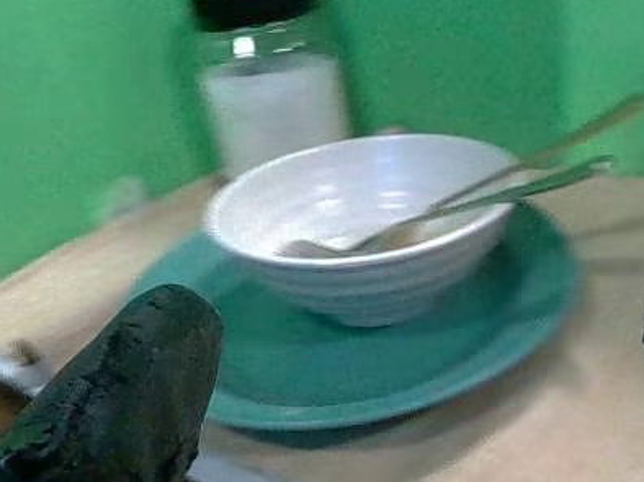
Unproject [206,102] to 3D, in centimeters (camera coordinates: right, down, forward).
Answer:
(-8.9, -10.8, 53.6)

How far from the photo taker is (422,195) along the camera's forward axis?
1.220ft

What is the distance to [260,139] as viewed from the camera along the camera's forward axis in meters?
0.517

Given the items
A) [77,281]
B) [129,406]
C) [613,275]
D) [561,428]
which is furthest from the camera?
[77,281]

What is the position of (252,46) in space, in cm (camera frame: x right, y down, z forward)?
(-4.9, -13.9, 49.1)

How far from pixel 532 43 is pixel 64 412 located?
0.447 m

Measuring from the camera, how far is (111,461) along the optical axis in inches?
2.63

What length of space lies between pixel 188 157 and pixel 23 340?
8.61 inches

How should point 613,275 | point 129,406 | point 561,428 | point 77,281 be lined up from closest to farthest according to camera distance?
point 129,406
point 561,428
point 613,275
point 77,281

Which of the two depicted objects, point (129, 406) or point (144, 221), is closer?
point (129, 406)

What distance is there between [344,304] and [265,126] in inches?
9.81

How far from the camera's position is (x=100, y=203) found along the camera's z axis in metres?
0.528

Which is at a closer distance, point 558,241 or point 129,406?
point 129,406

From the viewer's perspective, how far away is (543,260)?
1.003ft

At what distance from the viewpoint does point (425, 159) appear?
38.0cm

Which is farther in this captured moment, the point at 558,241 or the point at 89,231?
the point at 89,231

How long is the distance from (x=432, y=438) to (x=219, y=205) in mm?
167

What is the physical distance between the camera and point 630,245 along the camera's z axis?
35.6 centimetres

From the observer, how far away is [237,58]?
498 millimetres

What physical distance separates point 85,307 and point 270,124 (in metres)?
0.189

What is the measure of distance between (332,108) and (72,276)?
22.4 centimetres

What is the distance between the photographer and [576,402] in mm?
253

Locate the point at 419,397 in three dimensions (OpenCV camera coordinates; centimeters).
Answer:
(3.6, 5.9, 24.4)
